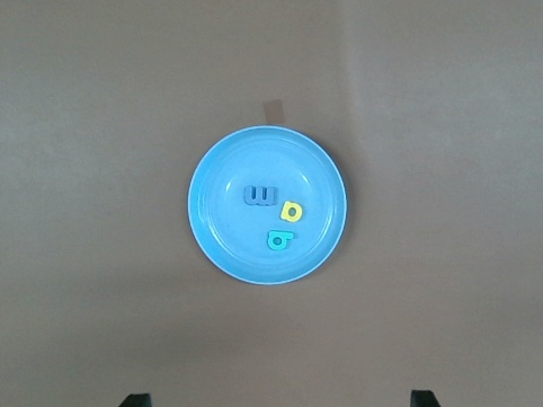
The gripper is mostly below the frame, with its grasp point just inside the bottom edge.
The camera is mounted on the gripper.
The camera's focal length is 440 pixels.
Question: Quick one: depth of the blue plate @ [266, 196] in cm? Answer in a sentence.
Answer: The distance between the lens and the blue plate @ [266, 196] is 56.0 centimeters.

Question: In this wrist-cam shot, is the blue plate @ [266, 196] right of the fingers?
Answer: no

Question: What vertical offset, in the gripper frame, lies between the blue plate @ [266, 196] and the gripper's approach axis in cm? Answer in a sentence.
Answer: The gripper-frame vertical offset from the gripper line to the blue plate @ [266, 196] comes out to 7.6 centimeters up.

